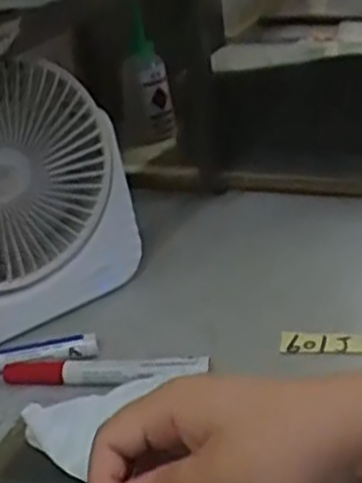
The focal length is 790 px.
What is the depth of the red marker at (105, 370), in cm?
51.9
